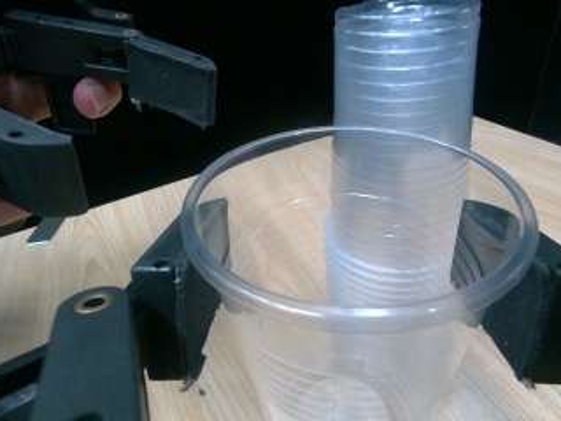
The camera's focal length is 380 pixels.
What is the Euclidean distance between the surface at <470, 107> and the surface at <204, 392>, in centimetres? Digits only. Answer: 20
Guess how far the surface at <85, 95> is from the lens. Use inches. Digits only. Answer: 6
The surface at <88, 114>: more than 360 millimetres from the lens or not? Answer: no
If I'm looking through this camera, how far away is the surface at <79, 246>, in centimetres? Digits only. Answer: 36
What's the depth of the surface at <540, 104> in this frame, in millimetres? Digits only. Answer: 1232
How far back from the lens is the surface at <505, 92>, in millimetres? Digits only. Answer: 1238
